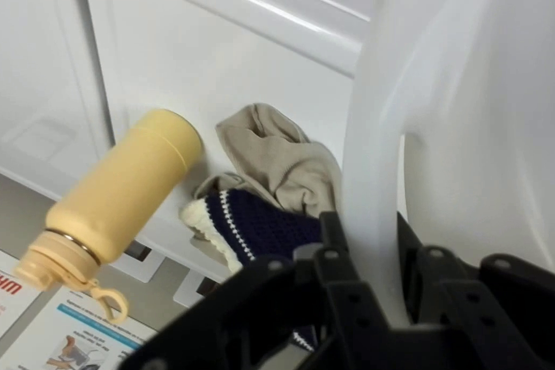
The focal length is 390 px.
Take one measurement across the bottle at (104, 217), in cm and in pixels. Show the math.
True span ≈ 24.7 cm
Edge pixels: (72, 289), (154, 109)
Span in pixels = √((154 − 72)² + (289 − 109)²) = 198 px
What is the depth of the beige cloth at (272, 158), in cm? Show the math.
True span ≈ 11.1 cm
Edge pixels: (266, 200), (280, 112)
Span in pixels = √((280 − 266)² + (200 − 112)²) = 89 px
Distance = focal length × true span ÷ span in pixels = 390 × 11.1 ÷ 89 = 48.6 cm
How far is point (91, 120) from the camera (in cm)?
63.2
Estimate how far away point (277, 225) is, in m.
0.485
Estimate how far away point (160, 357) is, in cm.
8.4
